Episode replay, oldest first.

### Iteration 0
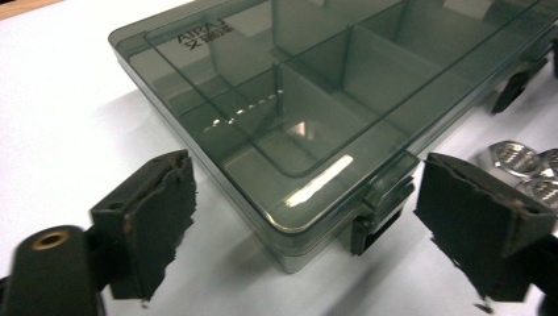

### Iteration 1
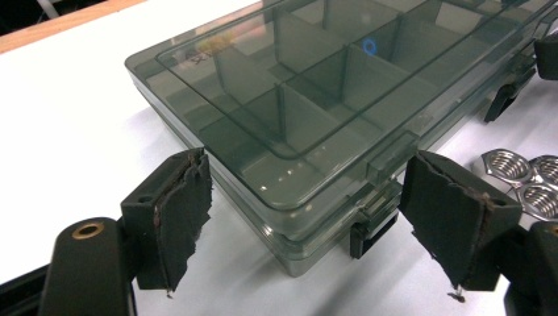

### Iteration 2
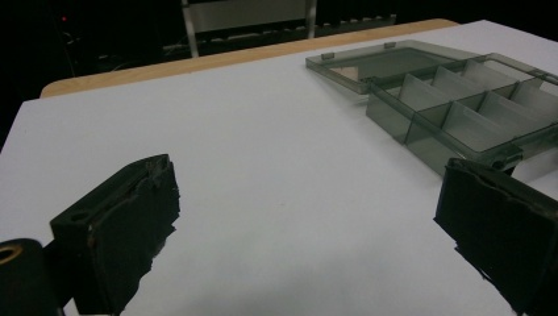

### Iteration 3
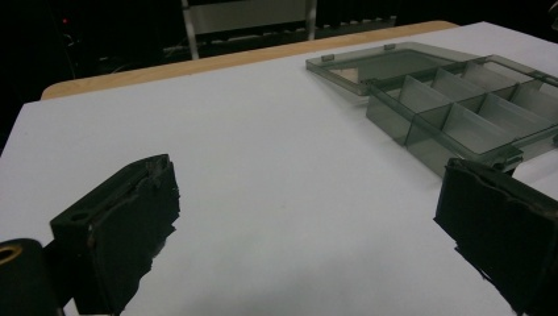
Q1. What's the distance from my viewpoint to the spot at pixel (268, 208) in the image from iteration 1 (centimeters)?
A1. 8.9 cm.

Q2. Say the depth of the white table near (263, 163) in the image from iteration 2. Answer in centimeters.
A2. 26.5 cm.

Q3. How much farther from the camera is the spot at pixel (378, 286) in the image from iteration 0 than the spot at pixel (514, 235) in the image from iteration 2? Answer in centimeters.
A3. 4.1 cm.

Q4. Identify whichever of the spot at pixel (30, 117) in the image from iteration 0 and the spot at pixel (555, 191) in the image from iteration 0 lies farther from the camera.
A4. The spot at pixel (30, 117) in the image from iteration 0.

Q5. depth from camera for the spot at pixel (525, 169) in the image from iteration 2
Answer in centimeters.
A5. 26.1 cm.

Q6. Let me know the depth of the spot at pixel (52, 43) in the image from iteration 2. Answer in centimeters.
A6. 108.5 cm.

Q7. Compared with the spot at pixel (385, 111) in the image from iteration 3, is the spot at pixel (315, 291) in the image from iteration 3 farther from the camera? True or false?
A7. False.

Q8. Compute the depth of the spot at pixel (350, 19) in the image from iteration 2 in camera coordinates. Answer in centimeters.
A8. 238.8 cm.

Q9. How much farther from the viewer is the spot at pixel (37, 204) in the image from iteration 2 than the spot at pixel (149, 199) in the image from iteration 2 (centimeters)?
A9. 15.3 cm.

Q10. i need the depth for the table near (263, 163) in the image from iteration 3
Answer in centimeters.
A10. 26.7 cm.

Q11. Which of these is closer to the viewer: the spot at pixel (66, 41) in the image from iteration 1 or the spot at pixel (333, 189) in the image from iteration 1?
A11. The spot at pixel (333, 189) in the image from iteration 1.

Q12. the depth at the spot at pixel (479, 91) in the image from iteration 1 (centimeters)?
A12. 13.0 cm.

